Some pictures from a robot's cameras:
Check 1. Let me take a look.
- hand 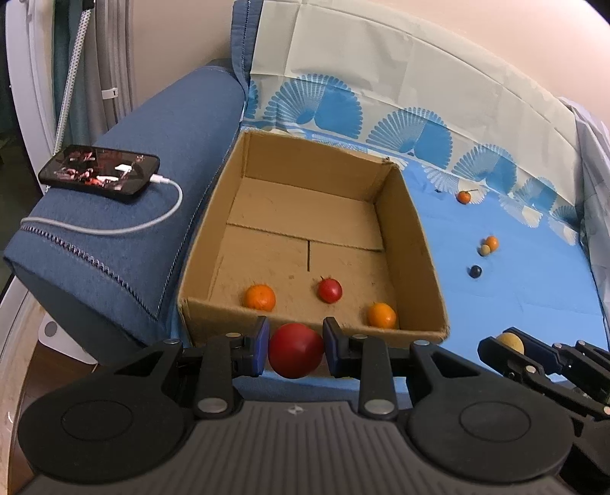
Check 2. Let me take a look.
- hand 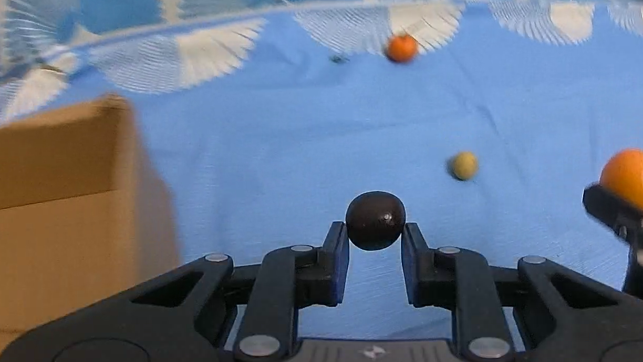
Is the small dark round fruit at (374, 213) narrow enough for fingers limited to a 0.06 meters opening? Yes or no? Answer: Yes
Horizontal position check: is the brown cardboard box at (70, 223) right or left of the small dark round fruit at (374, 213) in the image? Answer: Left
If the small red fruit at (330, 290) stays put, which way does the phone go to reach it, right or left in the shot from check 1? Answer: Right
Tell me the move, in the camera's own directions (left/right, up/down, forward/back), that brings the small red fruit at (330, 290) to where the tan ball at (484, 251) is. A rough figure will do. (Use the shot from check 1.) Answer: Right 0.39 meters, up 0.06 meters and forward 0.19 meters
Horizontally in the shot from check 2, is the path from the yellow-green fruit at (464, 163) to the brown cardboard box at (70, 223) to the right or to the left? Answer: Left
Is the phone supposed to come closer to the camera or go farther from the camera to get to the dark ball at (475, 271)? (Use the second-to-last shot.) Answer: Farther
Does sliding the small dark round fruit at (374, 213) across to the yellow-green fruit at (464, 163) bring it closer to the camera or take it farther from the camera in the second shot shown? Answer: Farther
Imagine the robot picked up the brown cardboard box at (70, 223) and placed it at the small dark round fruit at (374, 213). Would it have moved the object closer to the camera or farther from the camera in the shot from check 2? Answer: Closer
